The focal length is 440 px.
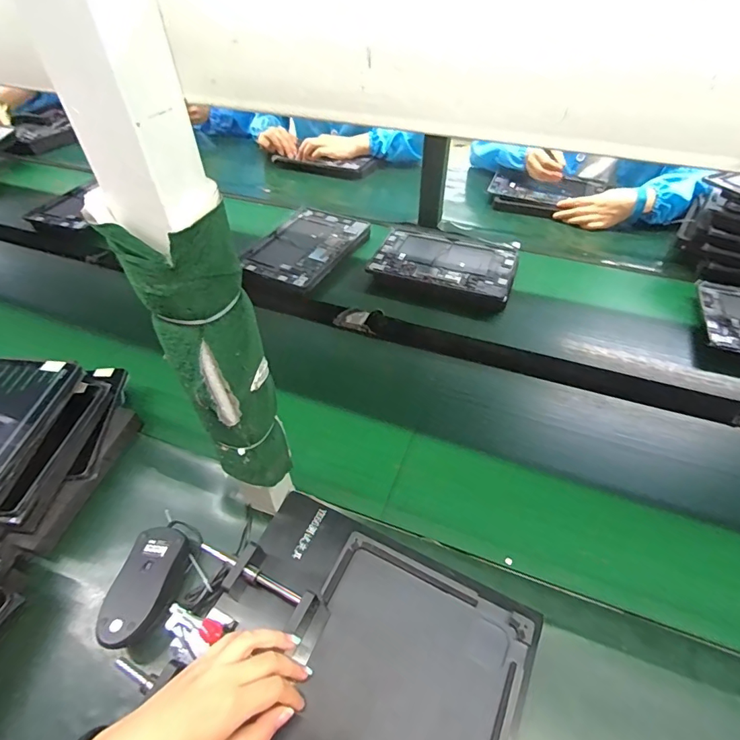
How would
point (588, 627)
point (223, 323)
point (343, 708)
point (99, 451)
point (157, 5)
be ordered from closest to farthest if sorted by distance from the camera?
point (157, 5) < point (223, 323) < point (343, 708) < point (588, 627) < point (99, 451)

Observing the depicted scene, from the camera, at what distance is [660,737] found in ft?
1.245

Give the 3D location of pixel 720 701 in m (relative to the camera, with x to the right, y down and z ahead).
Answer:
(0.312, 0.295, 0.392)

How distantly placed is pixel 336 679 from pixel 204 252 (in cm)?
37.0

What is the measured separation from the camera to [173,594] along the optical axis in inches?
17.52

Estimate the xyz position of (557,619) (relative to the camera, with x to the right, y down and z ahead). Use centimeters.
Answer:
(18.2, 24.3, 42.9)

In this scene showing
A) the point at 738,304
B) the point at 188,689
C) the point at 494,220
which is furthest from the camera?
the point at 494,220

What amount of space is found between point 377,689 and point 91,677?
27.1 centimetres

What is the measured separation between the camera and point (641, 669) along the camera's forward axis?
0.408 metres

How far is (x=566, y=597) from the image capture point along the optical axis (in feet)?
1.470

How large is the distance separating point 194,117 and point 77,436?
44.40 inches

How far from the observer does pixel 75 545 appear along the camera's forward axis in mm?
491

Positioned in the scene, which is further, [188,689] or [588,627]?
[588,627]

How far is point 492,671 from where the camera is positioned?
1.263 ft

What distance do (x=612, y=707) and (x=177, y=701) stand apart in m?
0.367

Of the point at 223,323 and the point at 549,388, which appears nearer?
the point at 223,323

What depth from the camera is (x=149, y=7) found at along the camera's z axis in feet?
0.654

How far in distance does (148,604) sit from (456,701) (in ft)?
0.969

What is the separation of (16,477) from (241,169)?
108.5 cm

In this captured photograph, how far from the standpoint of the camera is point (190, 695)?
1.057 feet

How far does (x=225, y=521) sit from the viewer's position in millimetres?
511

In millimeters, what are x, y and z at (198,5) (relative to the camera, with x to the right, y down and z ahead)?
(-81, -171, 207)

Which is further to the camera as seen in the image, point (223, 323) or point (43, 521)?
point (43, 521)
